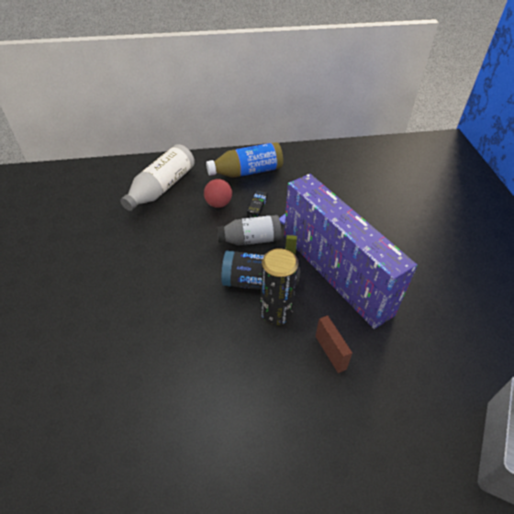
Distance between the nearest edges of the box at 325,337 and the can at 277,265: 2.0 inches
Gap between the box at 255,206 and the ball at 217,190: 1.6 inches
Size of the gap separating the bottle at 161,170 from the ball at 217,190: 3.0 inches
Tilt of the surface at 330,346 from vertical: 1 deg
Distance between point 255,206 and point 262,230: 3.6 inches
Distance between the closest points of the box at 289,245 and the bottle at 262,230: 1.0 inches
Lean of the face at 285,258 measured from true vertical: 90 deg
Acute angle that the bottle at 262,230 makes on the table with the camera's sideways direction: 10 deg
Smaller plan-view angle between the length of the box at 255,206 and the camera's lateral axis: 73 deg
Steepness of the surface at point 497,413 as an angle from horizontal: 90 deg
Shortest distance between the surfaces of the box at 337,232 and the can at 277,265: 3.5 inches
